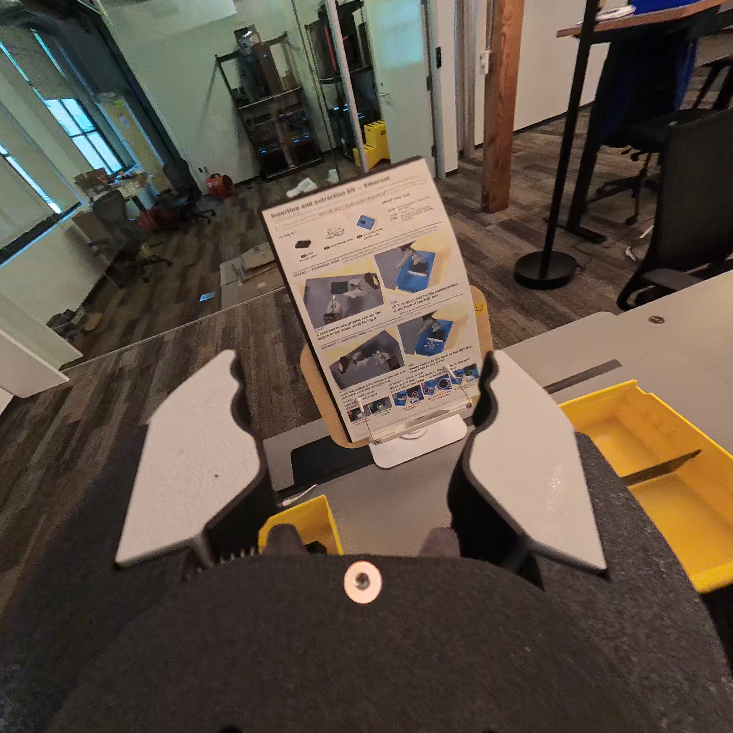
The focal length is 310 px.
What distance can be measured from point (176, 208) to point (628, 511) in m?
6.208

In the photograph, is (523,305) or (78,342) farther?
(78,342)

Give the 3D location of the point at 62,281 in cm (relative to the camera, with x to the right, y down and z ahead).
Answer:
(-346.6, -96.5, 351.0)

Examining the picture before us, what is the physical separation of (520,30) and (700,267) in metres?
2.105

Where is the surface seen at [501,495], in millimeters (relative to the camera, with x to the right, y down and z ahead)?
(30, 28, 67)

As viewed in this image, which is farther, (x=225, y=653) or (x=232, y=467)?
(x=232, y=467)

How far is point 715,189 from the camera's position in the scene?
1045mm

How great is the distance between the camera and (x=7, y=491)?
191.8cm

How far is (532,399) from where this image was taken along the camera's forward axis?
0.315 feet

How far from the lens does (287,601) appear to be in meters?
0.047

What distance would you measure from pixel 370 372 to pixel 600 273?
220.0 centimetres

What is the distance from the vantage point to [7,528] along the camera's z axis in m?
1.724

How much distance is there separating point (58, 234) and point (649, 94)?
5.806 meters

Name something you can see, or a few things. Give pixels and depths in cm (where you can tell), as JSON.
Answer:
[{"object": "black mesh office chair", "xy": [690, 190]}, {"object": "standing desk", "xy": [634, 23], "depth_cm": 150.9}, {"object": "grey counter", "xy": [654, 357], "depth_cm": 72.8}, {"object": "wooden post", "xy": [502, 99], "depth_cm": 233.0}, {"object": "dark wood-look floor", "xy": [178, 317], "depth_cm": 299.1}]

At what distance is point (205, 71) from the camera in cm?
492.3

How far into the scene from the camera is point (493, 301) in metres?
2.082

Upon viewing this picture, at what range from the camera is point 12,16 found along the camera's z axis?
3513 mm

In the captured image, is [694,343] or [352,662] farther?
[694,343]
